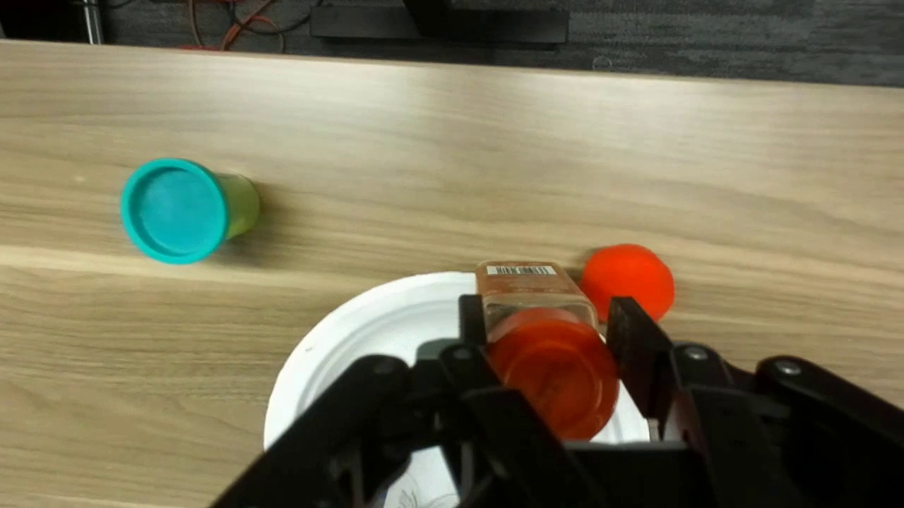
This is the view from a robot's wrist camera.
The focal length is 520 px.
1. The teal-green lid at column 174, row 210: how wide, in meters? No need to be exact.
0.05m
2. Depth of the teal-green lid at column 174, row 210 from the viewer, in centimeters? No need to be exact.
25cm
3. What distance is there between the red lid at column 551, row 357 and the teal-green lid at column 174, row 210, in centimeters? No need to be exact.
20cm
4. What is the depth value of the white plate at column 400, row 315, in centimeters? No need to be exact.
29cm
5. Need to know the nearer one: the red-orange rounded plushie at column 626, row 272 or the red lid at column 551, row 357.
the red lid
